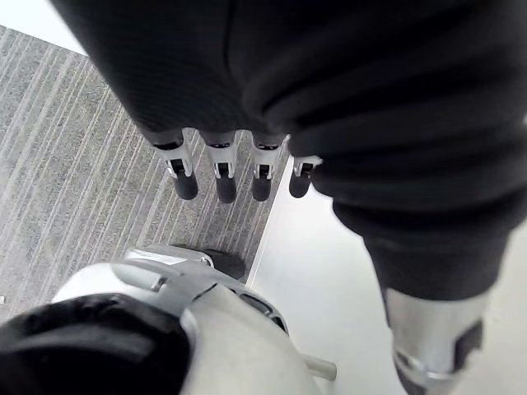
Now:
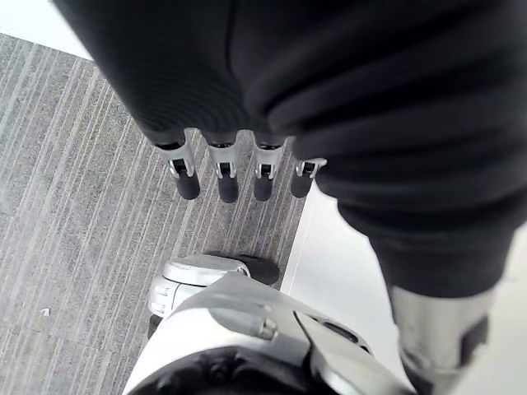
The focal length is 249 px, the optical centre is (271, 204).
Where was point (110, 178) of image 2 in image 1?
[76, 165]
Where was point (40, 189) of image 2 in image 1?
[3, 174]
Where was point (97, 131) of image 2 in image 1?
[65, 118]
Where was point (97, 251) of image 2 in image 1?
[58, 239]
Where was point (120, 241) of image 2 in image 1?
[82, 230]
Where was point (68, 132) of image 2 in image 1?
[36, 117]
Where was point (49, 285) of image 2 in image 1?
[6, 272]
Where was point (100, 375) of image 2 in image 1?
hidden
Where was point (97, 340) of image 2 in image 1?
hidden
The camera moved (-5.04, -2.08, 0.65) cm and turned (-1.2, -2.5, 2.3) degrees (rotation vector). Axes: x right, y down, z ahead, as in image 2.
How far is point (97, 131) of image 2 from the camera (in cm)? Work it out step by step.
In image 1: (65, 118)
Lens distortion: small
With the camera's turn undone = (65, 118) rotated by (1.2, 2.5, -2.3) degrees = (78, 123)
Parallax in x = 78 - 97 = -19 px
Pixels from centre = 78 - 271 = -193 px
Depth = (focal length * move right - pixels from centre * move ahead) / parallax = (249 * (-5.04) - (-193) * 0.65) / (-19) = (-1254.96 - (-125.45)) / (-19) = -1129.51 / (-19) = 59.4 cm
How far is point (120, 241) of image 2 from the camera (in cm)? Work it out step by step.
In image 1: (82, 230)
Lens distortion: small
With the camera's turn undone = (82, 230) rotated by (1.2, 2.5, -2.3) degrees = (100, 231)
Parallax in x = 100 - 120 = -20 px
Pixels from centre = 100 - 271 = -171 px
Depth = (focal length * move right - pixels from centre * move ahead) / parallax = (249 * (-5.04) - (-171) * 0.65) / (-20) = (-1254.96 - (-111.15)) / (-20) = -1143.81 / (-20) = 57.2 cm
